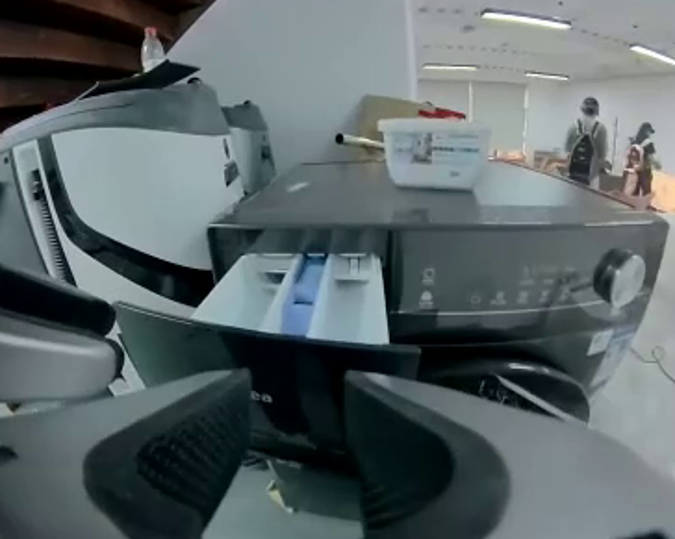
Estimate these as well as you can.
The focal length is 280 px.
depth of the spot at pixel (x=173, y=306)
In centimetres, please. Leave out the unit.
50

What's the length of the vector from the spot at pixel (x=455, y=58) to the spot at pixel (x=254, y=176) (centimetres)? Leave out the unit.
519

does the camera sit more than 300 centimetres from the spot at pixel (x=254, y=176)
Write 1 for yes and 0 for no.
0

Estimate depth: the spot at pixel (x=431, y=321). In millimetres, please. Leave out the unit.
296

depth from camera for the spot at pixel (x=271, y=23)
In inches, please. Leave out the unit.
47

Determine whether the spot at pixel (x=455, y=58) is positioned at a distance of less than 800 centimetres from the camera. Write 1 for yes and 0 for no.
1

